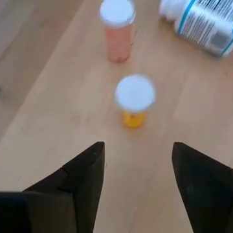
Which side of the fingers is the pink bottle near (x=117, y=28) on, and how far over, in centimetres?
Left by 1.1 centimetres.
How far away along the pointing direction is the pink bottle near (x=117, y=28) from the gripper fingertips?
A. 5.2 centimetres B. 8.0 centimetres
B
